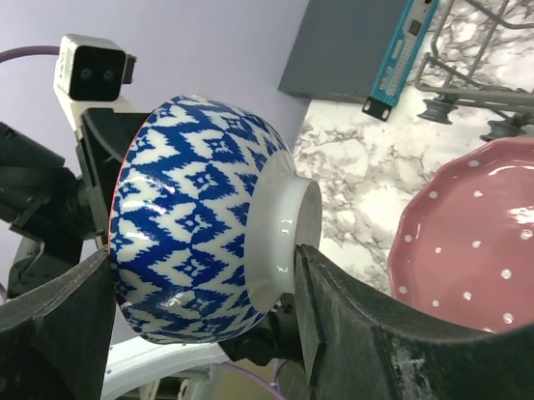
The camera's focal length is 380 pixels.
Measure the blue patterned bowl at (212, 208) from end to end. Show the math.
Real size ≈ 9.7 cm
Edge pixels: (215, 101), (215, 341)
Apparent size = 341 - 101 = 240 px
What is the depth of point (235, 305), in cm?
14.0
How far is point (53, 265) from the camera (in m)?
0.343
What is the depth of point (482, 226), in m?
0.303
